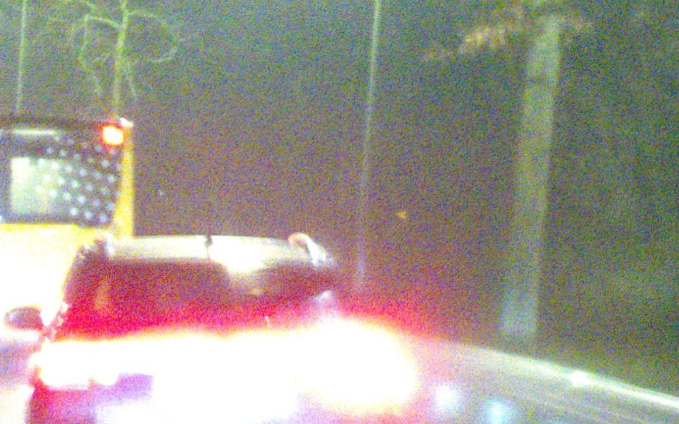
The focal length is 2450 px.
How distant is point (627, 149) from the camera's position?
3273 centimetres

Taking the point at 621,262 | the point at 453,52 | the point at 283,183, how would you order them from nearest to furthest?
the point at 283,183, the point at 453,52, the point at 621,262

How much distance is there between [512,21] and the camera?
20.7 metres

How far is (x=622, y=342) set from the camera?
110ft

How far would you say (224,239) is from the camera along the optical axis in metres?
10.5

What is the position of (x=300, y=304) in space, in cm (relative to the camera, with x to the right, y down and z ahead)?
(-17, 40, 1049)

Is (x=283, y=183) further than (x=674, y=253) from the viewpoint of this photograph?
No

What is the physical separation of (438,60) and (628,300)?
1138 centimetres

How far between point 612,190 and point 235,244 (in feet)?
79.0

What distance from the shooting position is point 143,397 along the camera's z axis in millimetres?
10439

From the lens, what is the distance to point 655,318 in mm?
32568

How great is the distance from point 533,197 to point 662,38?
13171 millimetres

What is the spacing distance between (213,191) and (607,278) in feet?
74.3

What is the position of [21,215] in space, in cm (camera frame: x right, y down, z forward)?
(-372, 4, 2851)

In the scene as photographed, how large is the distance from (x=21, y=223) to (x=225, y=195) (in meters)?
18.3

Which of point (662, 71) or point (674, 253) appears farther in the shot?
point (662, 71)

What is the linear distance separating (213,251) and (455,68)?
1101 cm

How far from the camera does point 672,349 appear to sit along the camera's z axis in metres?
30.9

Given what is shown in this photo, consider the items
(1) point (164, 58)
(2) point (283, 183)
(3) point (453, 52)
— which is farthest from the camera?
(1) point (164, 58)

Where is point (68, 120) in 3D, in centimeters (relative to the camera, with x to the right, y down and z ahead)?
(-317, -106, 2866)

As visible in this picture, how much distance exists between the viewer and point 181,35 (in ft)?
144

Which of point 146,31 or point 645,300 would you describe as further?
point 146,31

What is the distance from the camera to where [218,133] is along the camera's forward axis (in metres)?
10.8
